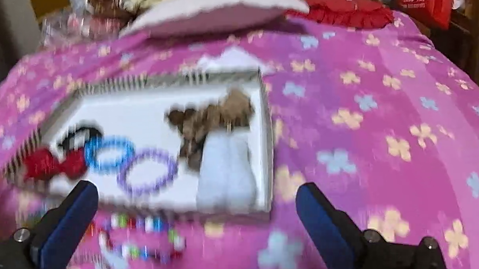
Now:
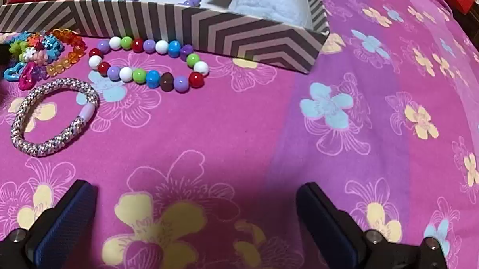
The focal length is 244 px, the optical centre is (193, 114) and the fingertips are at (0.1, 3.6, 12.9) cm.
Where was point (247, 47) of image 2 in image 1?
[212, 218]
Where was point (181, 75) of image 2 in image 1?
[165, 252]
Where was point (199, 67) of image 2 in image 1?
[178, 244]
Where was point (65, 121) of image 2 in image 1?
out of view
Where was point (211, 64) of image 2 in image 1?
[187, 237]
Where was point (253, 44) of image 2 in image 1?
[216, 220]
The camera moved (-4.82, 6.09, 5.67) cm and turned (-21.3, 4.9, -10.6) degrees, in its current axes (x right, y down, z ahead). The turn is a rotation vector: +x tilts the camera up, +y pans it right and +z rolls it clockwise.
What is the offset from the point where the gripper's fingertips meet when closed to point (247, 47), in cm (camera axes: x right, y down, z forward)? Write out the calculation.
Match in image 1: (212, 218)
Lens distortion: too large to triangulate
Depth ≈ 15.6 cm
Right of the camera ≈ 3.6 cm
Down from the camera ≈ -4.5 cm
From the fingertips = (right, down, depth) - fingertips = (3.6, -4.5, 15.6) - (0.1, 3.6, 12.9) = (3.5, -8.1, 2.7) cm
Would the fingertips close on that exact spot? no
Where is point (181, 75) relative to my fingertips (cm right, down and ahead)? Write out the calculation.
Match in image 1: (165, 252)
Lens distortion: too large to triangulate
Depth ≈ 15.8 cm
Right of the camera = (x - centre x) × depth / focal length = (181 - 193) × 15.8 / 244 = -0.8 cm
Down from the camera = (y - centre y) × depth / focal length = (75 - 114) × 15.8 / 244 = -2.5 cm
From the fingertips = (right, down, depth) - fingertips = (-0.8, -2.5, 15.8) - (0.1, 3.6, 12.9) = (-0.9, -6.1, 2.9) cm
Would the fingertips close on that exact spot? no
